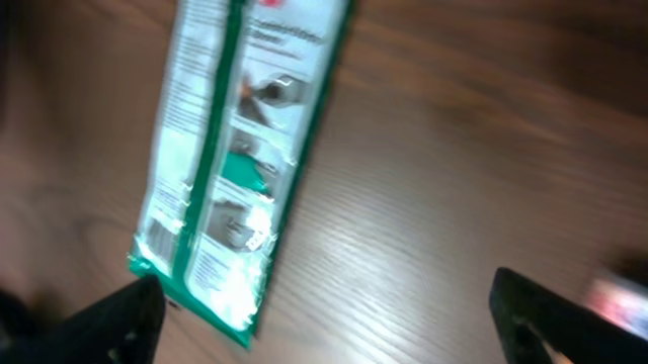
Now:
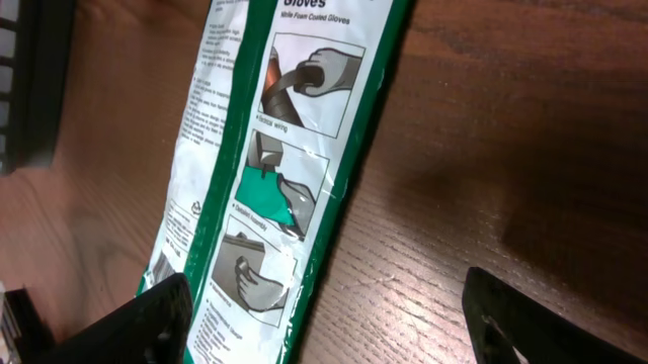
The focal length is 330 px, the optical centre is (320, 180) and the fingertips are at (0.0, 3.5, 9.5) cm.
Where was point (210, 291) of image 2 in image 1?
[204, 243]
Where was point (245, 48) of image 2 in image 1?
[222, 65]
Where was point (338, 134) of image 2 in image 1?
[296, 134]
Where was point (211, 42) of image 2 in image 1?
[187, 52]
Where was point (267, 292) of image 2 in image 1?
[249, 238]
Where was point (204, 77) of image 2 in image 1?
[183, 81]
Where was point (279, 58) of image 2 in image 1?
[251, 77]
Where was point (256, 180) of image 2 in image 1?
[236, 162]
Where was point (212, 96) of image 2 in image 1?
[193, 98]
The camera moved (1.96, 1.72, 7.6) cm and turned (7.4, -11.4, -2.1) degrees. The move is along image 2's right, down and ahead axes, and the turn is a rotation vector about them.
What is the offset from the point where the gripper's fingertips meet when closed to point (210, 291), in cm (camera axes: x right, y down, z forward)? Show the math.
Match in image 1: (204, 243)
Lens distortion: small
Without the rotation = (204, 243) rotated by (-7.4, 11.4, 2.1) degrees = (268, 281)
Parallax in x = 268 - 210 = 58 px
Pixels from centre = 268 - 320 = -52 px
Depth = (focal length × move right - pixels from centre × move ahead) / parallax = (330 × 1.96 - (-52) × 7.6) / 58 = (646.8 - (-395.2)) / 58 = 1042 / 58 = 18.0 cm
Right of the camera ≈ -6.1 cm
Down from the camera ≈ 6.1 cm
Offset = (right, down, depth) - fingertips = (-6.1, 6.1, 18.0) - (0.0, 3.5, 9.5) = (-6.1, 2.6, 8.5) cm
If I closed now, would that point be between the fingertips? no
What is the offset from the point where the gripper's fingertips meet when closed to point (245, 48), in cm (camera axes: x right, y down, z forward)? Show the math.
Match in image 1: (222, 65)
Lens distortion: small
Without the rotation = (222, 65) rotated by (-7.4, 11.4, 2.1) degrees = (296, 112)
Parallax in y = 112 - 48 = 64 px
Pixels from centre = 112 - 180 = -68 px
Depth = (focal length × move down - pixels from centre × move ahead) / parallax = (330 × 1.72 - (-68) × 7.6) / 64 = (567.6 - (-516.8)) / 64 = 1084.4 / 64 = 16.9 cm
Right of the camera ≈ -3.9 cm
Down from the camera ≈ -6.9 cm
Offset = (right, down, depth) - fingertips = (-3.9, -6.9, 16.9) - (0.0, 3.5, 9.5) = (-3.9, -10.4, 7.4) cm
If I closed now, would that point be between the fingertips? no
